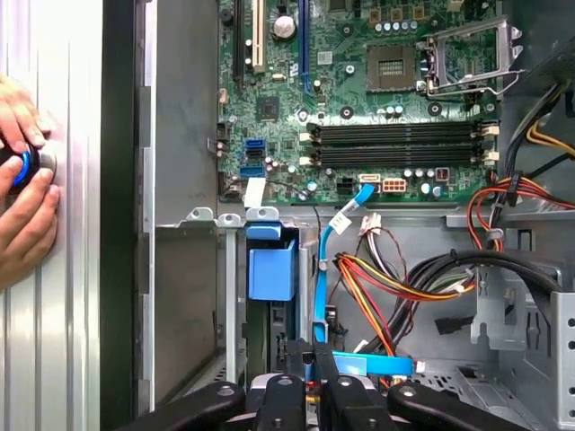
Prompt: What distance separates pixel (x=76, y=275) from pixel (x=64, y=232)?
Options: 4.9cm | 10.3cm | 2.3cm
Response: 4.9cm

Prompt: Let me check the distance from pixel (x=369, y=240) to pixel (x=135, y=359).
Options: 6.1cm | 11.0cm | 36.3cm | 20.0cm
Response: 20.0cm

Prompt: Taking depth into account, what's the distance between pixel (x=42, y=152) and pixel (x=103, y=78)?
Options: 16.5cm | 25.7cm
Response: 25.7cm

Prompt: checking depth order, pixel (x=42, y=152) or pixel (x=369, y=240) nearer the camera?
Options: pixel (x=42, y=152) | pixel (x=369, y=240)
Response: pixel (x=369, y=240)

